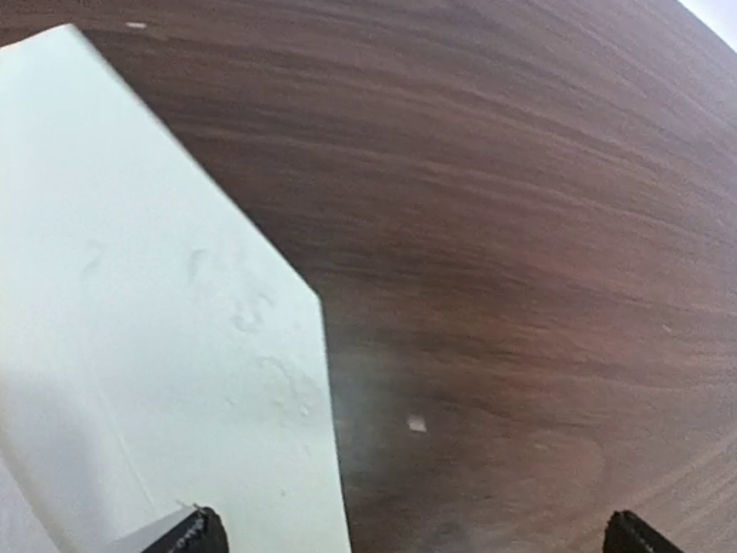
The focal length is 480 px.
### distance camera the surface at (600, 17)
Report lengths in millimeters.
~268 mm.

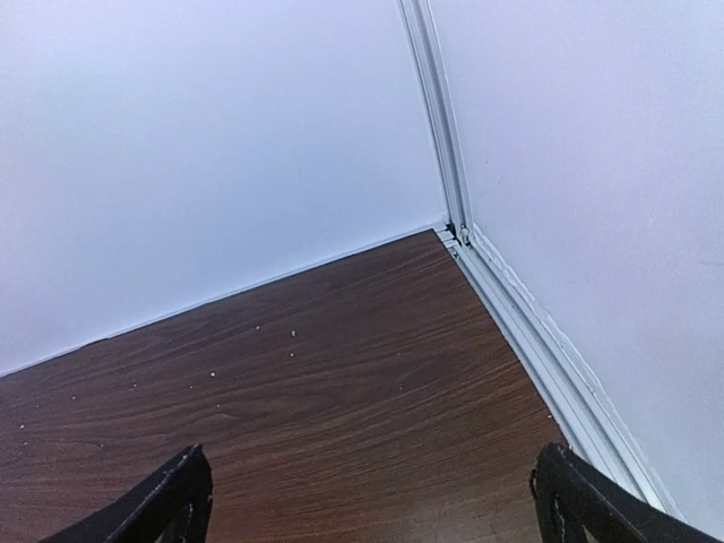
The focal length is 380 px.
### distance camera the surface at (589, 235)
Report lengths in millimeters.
~264 mm.

